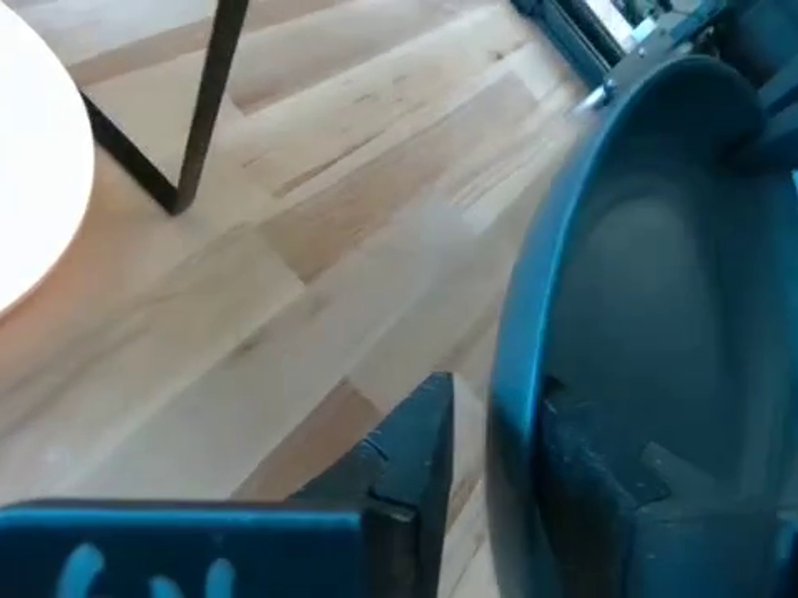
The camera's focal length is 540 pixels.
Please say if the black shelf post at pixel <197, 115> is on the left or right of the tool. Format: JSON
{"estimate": "left"}
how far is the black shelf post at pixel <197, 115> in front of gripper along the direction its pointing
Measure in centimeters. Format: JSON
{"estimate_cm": 10.1}
